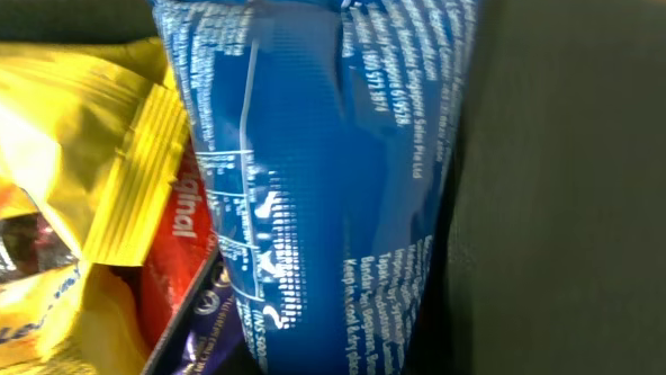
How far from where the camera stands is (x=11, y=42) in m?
0.09

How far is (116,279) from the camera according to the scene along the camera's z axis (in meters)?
0.11

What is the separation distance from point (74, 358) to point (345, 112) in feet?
0.32

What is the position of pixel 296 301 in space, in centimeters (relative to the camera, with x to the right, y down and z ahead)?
(-0.6, 1.9, 6.0)

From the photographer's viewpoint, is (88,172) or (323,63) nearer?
(323,63)

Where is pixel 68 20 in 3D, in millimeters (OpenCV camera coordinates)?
(-64, -40, 87)

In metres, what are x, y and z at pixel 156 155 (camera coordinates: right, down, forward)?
(-0.047, -0.008, 0.096)

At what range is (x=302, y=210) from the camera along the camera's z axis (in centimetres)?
5.6

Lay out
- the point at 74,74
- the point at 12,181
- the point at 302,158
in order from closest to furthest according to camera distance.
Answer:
the point at 302,158 < the point at 74,74 < the point at 12,181

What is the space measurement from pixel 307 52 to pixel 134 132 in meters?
0.06

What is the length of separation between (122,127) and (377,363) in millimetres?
82

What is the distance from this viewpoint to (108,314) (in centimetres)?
10.3

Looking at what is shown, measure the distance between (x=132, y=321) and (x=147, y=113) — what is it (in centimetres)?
6.6

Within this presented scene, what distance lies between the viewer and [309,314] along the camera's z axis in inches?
2.39

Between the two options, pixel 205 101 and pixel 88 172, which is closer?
pixel 205 101

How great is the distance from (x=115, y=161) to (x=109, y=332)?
5.0 centimetres

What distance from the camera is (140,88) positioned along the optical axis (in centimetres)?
9.5

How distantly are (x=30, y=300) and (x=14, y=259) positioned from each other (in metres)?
0.02

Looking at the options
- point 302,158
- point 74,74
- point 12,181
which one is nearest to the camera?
point 302,158

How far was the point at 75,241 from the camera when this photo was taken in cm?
8.4

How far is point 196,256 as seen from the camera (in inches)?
4.46

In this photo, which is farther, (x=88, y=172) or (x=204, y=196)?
(x=204, y=196)

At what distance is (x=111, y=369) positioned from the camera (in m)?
0.10
